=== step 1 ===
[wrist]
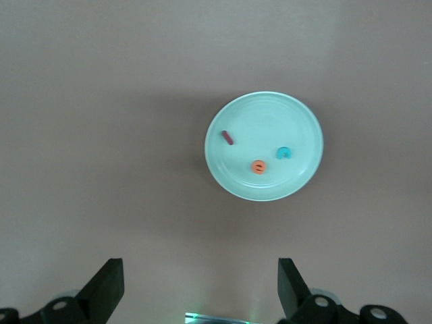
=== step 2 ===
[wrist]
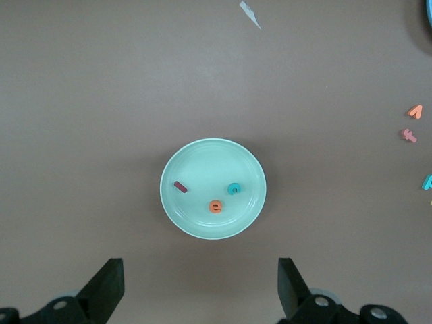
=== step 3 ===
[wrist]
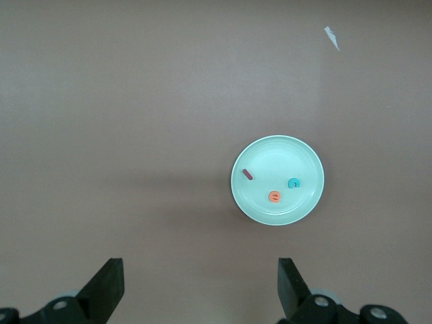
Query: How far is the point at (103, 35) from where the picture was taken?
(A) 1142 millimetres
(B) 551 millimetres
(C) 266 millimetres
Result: (B) 551 millimetres
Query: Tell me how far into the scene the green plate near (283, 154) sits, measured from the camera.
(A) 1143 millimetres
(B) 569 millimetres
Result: (B) 569 millimetres
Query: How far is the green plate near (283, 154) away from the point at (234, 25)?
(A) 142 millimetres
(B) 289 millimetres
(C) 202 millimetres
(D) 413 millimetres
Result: (B) 289 millimetres
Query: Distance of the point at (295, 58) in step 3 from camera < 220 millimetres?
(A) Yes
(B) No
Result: (B) No
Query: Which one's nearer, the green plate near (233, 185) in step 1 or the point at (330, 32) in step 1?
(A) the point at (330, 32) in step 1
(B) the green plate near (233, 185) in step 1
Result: (A) the point at (330, 32) in step 1
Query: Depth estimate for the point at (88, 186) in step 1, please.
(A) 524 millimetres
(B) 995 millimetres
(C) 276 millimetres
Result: (A) 524 millimetres
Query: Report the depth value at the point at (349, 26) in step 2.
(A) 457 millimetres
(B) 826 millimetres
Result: (A) 457 millimetres
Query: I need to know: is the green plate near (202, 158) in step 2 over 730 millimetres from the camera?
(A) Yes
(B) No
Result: (B) No
